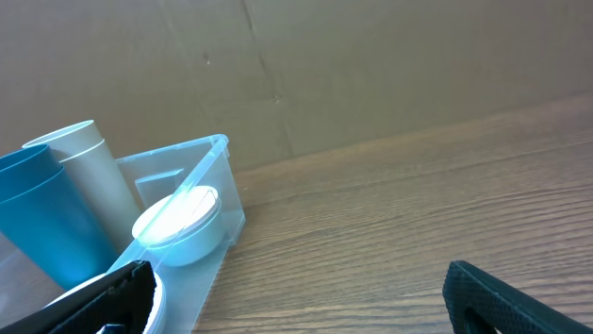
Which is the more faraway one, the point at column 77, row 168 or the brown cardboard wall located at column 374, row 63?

The brown cardboard wall located at column 374, row 63, I'd say.

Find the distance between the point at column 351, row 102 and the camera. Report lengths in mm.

581 mm from the camera.

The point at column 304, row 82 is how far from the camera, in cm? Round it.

Estimated at 57 cm.

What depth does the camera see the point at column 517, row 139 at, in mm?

Maybe 466 mm.

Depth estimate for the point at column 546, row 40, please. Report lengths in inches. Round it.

20 in, roughly.

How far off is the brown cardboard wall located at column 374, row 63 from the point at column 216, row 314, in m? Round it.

About 0.46 m apart.

